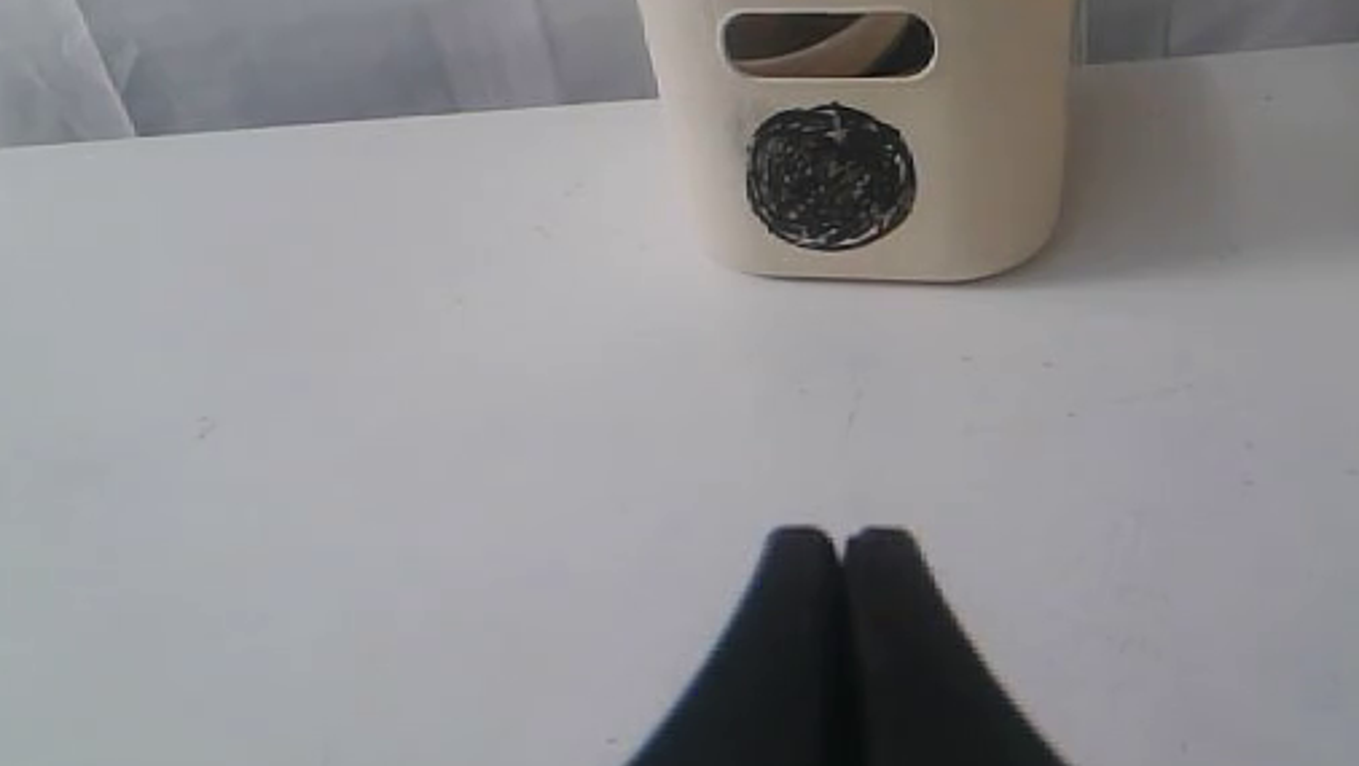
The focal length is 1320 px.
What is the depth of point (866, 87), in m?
0.474
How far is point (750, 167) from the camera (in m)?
0.505
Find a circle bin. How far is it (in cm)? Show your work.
Pixel: (919, 176)
Edge pixels: (645, 37), (1070, 37)
Apparent size = 1070 - 645 = 425 px
Real size: about 15.7 cm
Depth = focal length * real size / apparent size = 1320 * 15.7 / 425 = 48.8 cm
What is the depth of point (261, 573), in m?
0.411
